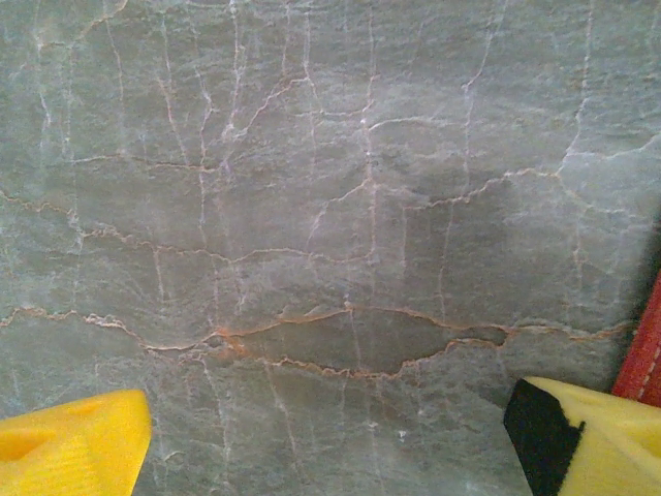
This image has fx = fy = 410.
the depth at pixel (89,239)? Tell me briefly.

Measured from the camera, pixel (89,239) is 0.122 metres away.

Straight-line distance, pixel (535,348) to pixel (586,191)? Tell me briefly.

Pixel (535,348) and pixel (586,191) are 0.036 metres apart.

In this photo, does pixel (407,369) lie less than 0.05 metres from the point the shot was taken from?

nope

